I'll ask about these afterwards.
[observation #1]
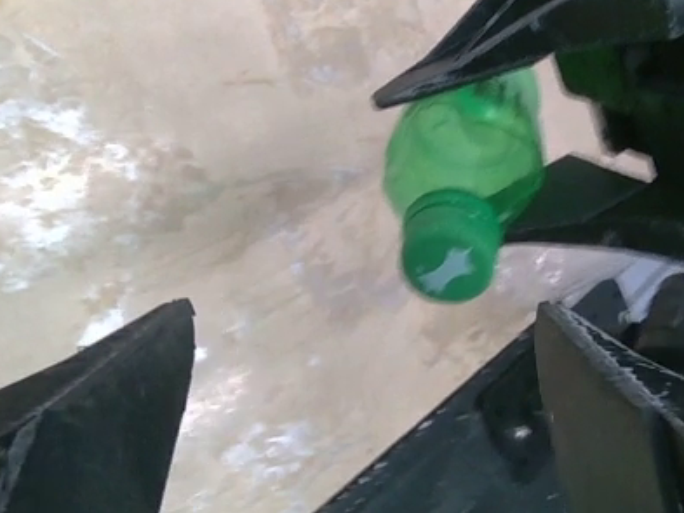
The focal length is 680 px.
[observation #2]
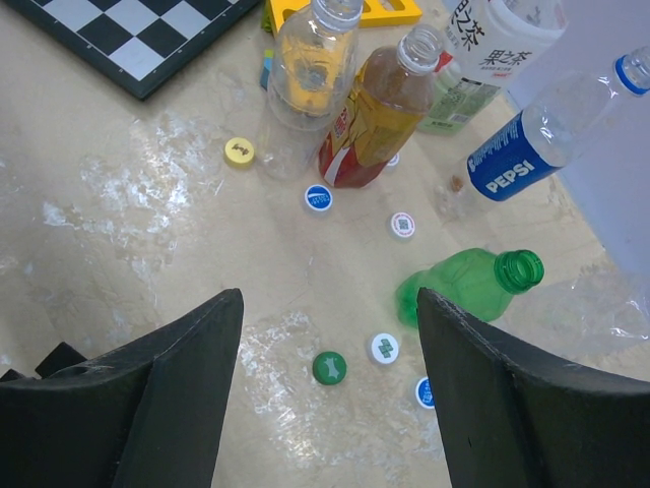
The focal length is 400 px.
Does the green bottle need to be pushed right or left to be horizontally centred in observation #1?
left
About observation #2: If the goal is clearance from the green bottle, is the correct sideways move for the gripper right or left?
left
